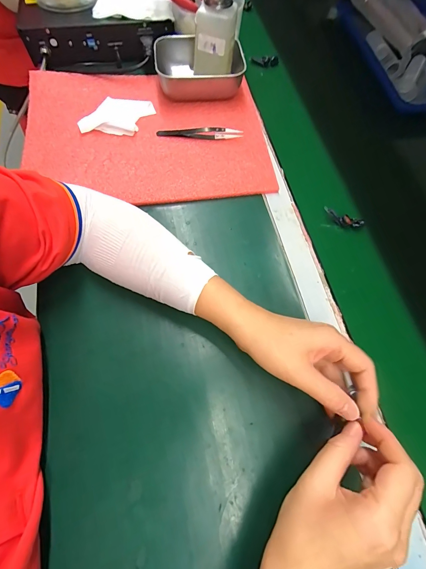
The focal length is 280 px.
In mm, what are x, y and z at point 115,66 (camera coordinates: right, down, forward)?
(-158, -353, 438)

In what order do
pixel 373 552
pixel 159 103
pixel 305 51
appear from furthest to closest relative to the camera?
pixel 305 51 → pixel 159 103 → pixel 373 552

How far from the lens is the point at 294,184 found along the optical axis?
0.77 metres

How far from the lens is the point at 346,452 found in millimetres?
225

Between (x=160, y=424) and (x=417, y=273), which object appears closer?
(x=160, y=424)

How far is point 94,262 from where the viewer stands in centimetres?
29.4

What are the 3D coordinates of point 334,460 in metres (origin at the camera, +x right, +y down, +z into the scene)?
(0.091, 0.132, 0.222)

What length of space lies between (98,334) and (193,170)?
0.25 meters

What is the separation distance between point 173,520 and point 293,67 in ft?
3.16

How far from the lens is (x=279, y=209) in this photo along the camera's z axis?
15.20 inches

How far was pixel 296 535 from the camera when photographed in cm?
20.4

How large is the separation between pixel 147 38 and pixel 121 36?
0.136 ft

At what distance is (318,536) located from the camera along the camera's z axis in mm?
196

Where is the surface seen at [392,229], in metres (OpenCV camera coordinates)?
(0.508, -0.160, 0.807)

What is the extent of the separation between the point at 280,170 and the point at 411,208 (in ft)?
1.86

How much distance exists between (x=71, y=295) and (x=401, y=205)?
2.771ft

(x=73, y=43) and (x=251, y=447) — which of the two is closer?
(x=251, y=447)

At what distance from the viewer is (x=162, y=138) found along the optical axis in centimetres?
40.6

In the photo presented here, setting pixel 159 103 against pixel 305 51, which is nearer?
pixel 159 103

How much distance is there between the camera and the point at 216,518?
0.853ft

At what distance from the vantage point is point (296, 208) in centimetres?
38.9

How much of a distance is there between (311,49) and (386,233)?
1.737 ft

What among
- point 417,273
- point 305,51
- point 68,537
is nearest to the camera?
point 68,537
